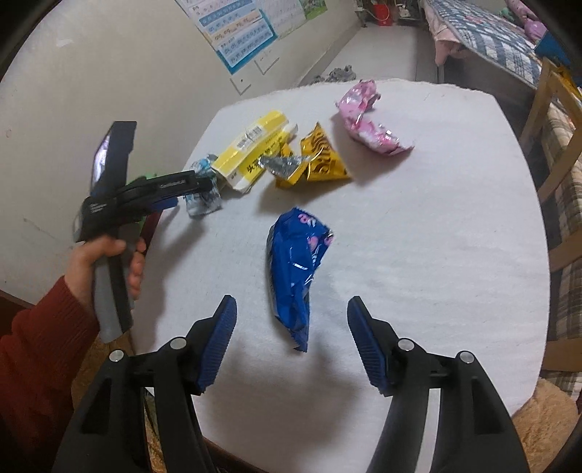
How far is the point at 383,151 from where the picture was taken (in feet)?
0.638

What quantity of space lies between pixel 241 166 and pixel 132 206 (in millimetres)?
137

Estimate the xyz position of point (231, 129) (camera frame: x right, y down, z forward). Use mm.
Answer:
(-108, -206, 352)

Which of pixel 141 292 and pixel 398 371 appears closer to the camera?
pixel 398 371

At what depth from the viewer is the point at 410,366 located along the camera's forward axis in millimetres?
63

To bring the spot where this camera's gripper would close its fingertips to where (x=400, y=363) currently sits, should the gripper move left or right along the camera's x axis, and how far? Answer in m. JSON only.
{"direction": "right", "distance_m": 0.040}

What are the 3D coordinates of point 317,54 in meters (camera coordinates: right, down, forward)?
(0.162, -1.208, 1.025)

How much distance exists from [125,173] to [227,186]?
151mm

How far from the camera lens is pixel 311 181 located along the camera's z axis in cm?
24.6

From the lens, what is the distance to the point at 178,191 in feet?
0.654

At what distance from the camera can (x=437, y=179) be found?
19.0cm

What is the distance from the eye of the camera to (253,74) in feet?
2.412

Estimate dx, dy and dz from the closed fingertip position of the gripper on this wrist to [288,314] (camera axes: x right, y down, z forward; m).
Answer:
(-0.003, 0.013, 0.025)

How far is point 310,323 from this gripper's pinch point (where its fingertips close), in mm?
72

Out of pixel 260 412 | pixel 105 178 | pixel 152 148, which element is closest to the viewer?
pixel 105 178

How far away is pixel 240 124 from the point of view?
0.347 metres

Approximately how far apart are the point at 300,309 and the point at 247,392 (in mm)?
118

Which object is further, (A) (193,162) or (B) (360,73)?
(B) (360,73)

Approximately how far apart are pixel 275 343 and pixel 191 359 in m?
0.134

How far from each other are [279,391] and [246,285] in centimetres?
11.4

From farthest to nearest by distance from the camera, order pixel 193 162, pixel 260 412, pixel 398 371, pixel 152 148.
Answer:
1. pixel 152 148
2. pixel 193 162
3. pixel 260 412
4. pixel 398 371

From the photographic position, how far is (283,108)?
12.55 inches

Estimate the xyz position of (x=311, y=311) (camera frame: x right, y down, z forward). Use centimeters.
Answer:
(1.8, 6.0, 19.4)

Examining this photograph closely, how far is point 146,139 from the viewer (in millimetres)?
507

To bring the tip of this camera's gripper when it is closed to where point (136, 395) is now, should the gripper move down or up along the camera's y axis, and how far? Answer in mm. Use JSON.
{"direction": "down", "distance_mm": 20}

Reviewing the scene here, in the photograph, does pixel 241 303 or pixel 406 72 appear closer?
pixel 241 303

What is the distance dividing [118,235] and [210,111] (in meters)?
0.690
